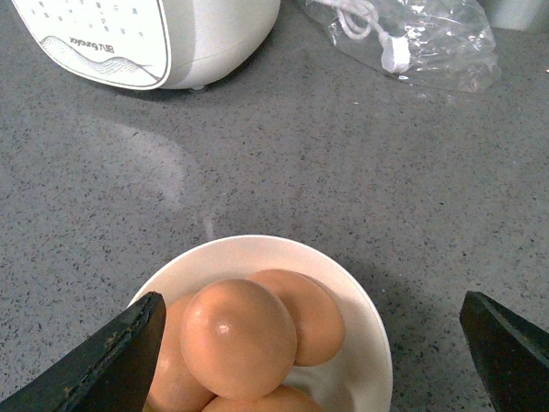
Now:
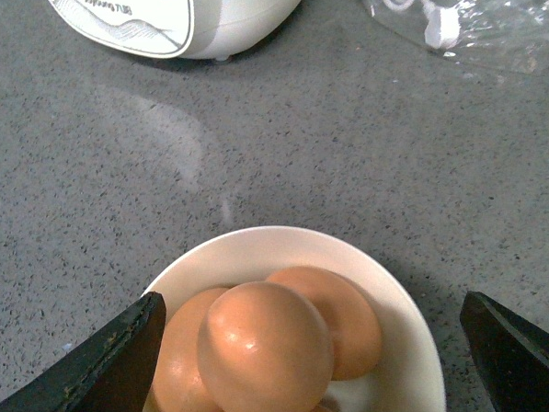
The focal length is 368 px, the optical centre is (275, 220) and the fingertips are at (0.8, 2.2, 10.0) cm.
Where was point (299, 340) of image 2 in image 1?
[264, 324]
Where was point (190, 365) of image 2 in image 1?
[177, 355]
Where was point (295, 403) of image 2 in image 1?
[264, 377]
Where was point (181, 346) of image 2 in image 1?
[169, 340]
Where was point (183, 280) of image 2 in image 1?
[168, 287]
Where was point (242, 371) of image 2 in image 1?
[218, 351]
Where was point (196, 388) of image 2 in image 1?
[182, 375]
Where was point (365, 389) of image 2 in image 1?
[331, 374]
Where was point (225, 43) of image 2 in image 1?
[200, 75]
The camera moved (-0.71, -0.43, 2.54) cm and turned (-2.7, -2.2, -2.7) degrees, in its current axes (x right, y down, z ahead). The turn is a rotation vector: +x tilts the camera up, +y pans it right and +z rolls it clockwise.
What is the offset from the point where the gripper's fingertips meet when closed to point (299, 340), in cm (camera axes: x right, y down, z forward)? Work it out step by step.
Match in image 1: (264, 324)
Lens distortion: small
Corrected for the turn = (264, 324) rotated by (2.7, 2.2, 2.7) degrees = (274, 305)
Parallax in y = 305 - 340 = -35 px
Pixels from centre = 305 - 220 = 85 px
Depth = (focal length * move down - pixels from centre * move ahead) / parallax = (368 * (-0.43) - 85 * 2.54) / (-35) = (-158.24 - 215.9) / (-35) = -374.14 / (-35) = 10.7 cm
Right of the camera = (x - centre x) * depth / focal length = (299 - 275) * 10.7 / 368 = 0.7 cm
Down from the camera = (y - centre y) * depth / focal length = (340 - 220) * 10.7 / 368 = 3.5 cm
Offset = (right, down, depth) - fingertips = (0.7, 3.5, 10.7) - (0.8, 2.2, 10.0) = (-0.1, 1.3, 0.7) cm
Is that point where the fingertips would close? maybe
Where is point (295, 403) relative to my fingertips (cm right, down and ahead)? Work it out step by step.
Match in image 1: (264, 377)
Lens distortion: small
Corrected for the turn = (264, 377) rotated by (2.7, 2.2, 2.7) degrees = (271, 356)
Parallax in y = 356 - 403 = -47 px
Pixels from centre = 356 - 220 = 136 px
Depth = (focal length * move down - pixels from centre * move ahead) / parallax = (368 * (-0.43) - 136 * 2.54) / (-47) = (-158.24 - 345.44) / (-47) = -503.68 / (-47) = 10.7 cm
Right of the camera = (x - centre x) * depth / focal length = (295 - 275) * 10.7 / 368 = 0.6 cm
Down from the camera = (y - centre y) * depth / focal length = (403 - 220) * 10.7 / 368 = 5.3 cm
Offset = (right, down, depth) - fingertips = (0.6, 5.3, 10.7) - (0.8, 2.2, 10.0) = (-0.2, 3.1, 0.7) cm
Is that point where the fingertips would close? no
